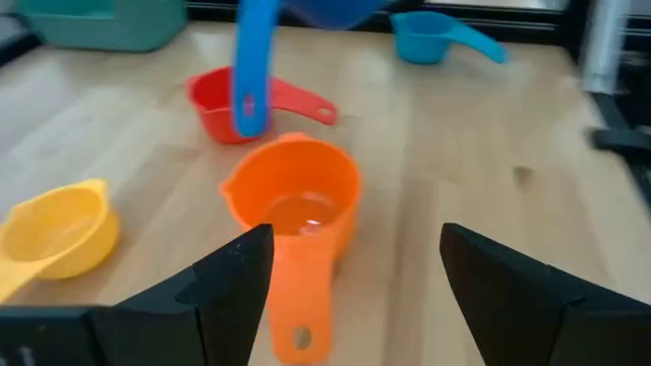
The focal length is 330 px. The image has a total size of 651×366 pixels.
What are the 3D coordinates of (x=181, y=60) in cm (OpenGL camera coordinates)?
(-19.8, 17.0, -44.1)

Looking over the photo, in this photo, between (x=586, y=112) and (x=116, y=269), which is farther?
(x=586, y=112)

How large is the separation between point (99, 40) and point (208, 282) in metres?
0.513

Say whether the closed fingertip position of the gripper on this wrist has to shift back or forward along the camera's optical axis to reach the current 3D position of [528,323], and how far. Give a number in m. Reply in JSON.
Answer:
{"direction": "back", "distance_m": 0.043}

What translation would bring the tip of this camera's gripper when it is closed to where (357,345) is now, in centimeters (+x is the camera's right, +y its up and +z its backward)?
(0.7, -7.3, -8.1)

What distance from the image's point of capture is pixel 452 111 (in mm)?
344

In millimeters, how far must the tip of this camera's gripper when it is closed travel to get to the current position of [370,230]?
138

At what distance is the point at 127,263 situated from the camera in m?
0.231

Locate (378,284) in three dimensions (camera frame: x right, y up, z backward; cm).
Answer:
(3.3, -6.4, -21.6)

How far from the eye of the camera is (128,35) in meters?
0.426

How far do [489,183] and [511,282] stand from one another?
225mm

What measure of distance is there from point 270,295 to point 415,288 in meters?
0.101

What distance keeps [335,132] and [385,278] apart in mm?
159

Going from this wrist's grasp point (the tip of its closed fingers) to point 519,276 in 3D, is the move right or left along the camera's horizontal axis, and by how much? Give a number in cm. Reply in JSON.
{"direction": "right", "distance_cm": 3.0}

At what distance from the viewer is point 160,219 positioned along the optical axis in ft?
0.845

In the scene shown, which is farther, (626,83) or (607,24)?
(626,83)

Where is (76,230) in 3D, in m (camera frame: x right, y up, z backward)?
(-0.187, -0.033, -0.243)

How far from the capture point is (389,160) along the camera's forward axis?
0.970 ft

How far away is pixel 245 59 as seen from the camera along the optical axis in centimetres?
12.0

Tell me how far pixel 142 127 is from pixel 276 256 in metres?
0.256

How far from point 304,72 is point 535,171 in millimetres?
276

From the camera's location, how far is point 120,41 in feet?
1.422

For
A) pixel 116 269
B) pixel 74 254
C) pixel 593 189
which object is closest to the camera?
pixel 74 254

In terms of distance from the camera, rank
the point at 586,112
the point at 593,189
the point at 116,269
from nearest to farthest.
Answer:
1. the point at 116,269
2. the point at 593,189
3. the point at 586,112

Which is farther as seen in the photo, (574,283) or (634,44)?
(634,44)

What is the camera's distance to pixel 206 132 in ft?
1.025

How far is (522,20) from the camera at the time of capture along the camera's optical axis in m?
0.440
